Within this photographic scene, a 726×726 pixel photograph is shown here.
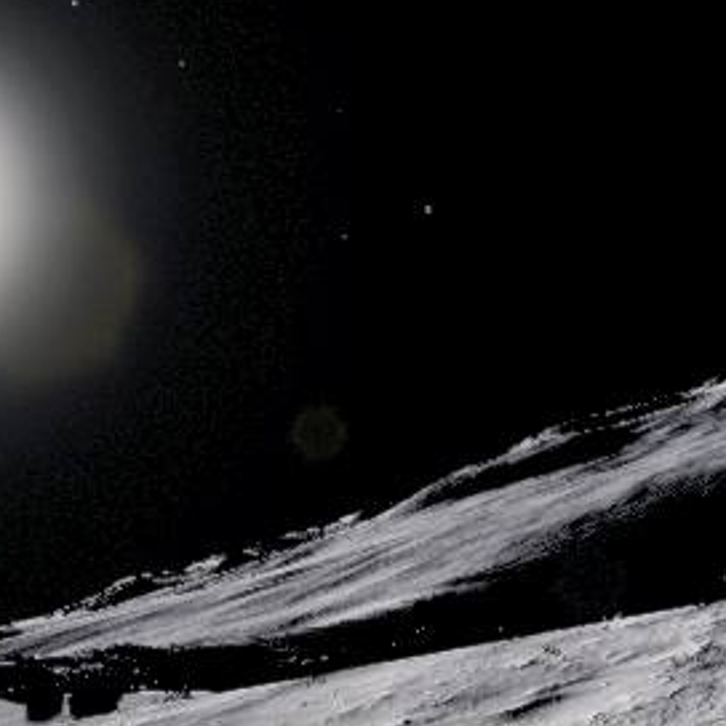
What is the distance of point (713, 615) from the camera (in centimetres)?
442

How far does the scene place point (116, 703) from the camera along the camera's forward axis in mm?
14428

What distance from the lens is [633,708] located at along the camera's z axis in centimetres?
270

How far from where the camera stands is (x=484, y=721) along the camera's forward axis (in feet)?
10.6

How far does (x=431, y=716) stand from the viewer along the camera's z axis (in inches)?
147

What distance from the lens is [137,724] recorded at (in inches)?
237

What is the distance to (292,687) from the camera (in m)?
5.86

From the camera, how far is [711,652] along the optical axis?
11.2 ft

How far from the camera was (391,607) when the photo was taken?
66.7 metres
